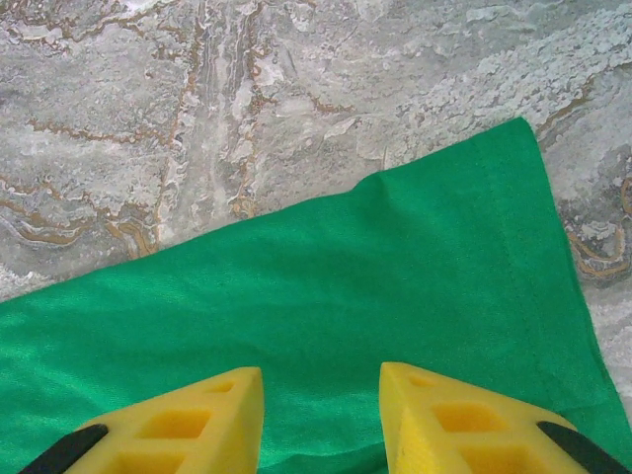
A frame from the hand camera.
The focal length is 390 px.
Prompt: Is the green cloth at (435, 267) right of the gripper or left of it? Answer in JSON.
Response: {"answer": "right"}

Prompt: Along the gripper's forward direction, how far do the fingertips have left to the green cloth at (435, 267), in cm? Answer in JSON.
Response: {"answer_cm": 5.9}

